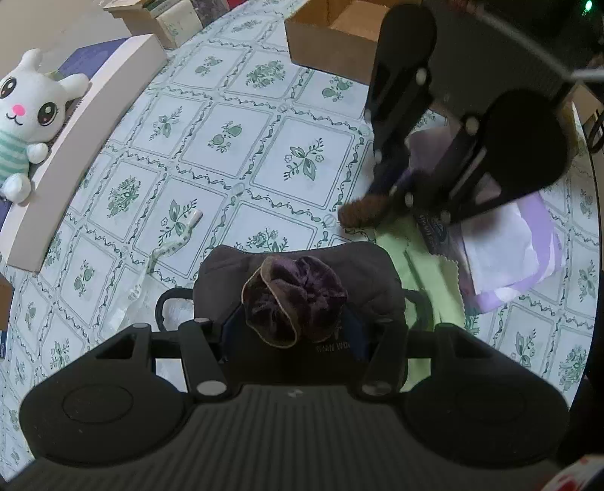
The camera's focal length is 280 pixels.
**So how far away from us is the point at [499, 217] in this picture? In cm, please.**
14.3 cm

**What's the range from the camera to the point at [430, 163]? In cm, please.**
16.7 cm

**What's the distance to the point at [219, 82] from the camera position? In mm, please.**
292 mm

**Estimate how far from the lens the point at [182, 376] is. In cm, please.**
20.3 cm

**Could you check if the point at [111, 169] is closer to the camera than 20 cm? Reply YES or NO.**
NO

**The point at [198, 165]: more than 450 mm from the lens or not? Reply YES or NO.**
NO

